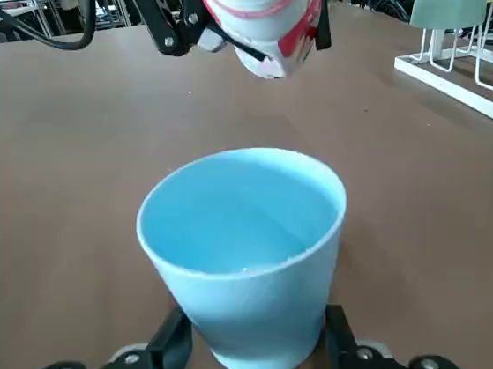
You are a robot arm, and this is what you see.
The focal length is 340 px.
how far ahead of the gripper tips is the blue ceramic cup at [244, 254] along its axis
2.7 centimeters

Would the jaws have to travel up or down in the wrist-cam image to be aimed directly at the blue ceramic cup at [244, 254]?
up

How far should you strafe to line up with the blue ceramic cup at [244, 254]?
left by 1.0 centimeters

